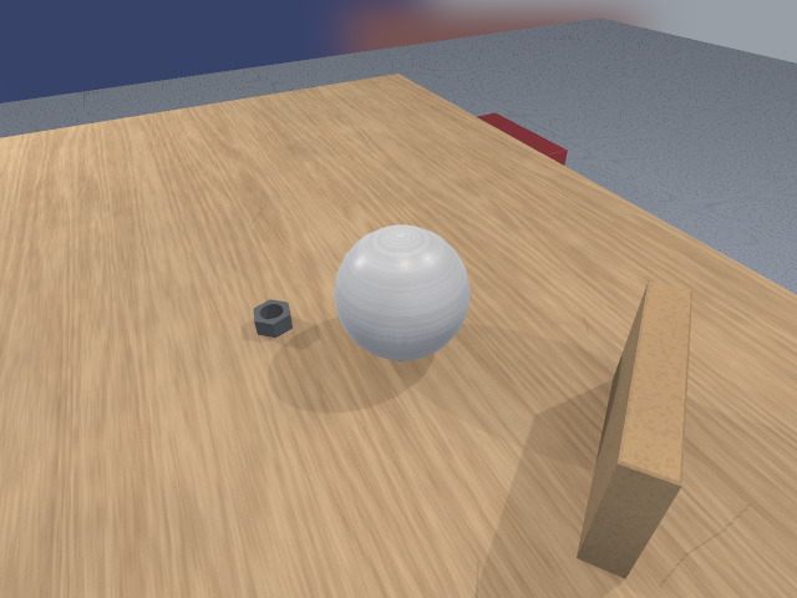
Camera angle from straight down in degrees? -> 51°
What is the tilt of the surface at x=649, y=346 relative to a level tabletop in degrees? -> 0°
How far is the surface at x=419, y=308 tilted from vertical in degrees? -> 26°
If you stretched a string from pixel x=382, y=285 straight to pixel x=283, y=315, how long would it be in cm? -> 8.1 cm
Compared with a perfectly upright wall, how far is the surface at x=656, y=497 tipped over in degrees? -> 0°
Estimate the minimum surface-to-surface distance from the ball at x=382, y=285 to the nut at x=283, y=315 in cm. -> 3.4 cm
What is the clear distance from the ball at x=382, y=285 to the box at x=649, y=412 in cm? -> 7.2 cm
